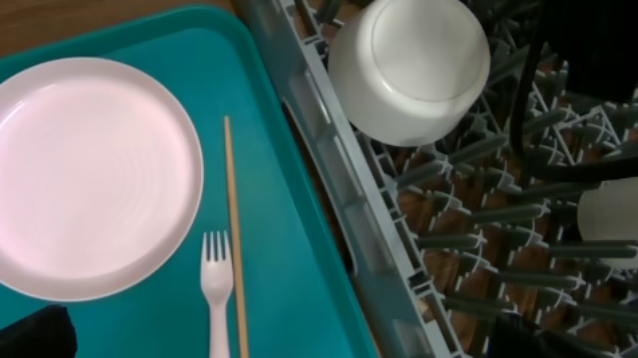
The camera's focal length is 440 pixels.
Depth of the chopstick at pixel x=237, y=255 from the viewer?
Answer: Around 34.2cm.
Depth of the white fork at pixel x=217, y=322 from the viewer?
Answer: Around 32.6cm.
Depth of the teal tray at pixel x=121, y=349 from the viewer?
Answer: Around 31.6cm.
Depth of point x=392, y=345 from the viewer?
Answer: Around 32.3cm.
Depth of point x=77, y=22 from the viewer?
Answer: Around 35.1cm.
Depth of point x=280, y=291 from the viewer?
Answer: Around 34.8cm.
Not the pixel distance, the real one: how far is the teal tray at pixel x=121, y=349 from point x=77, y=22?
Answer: Around 27.0cm.
